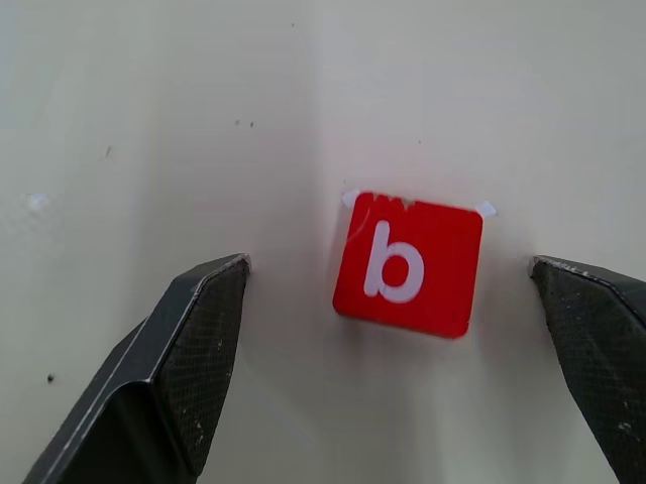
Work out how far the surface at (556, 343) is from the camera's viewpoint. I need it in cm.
9.0 centimetres
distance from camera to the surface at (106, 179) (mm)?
115 millimetres
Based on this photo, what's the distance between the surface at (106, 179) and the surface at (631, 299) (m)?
0.128 metres
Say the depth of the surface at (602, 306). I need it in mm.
73 millimetres
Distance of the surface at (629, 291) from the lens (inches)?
2.7 inches
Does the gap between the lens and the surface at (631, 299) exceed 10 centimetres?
No
